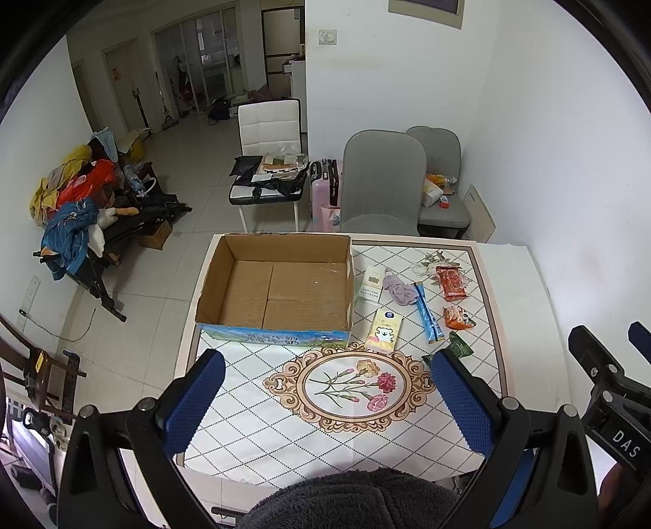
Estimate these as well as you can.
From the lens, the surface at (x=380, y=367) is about 53.6 centimeters away.
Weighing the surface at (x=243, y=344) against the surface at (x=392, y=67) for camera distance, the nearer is the surface at (x=243, y=344).
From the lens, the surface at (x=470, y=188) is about 122.5 centimeters away.
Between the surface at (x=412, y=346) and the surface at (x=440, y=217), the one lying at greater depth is the surface at (x=440, y=217).
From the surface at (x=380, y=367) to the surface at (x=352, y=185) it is 81.6 centimeters.
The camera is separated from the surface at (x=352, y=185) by 106.8 centimeters.
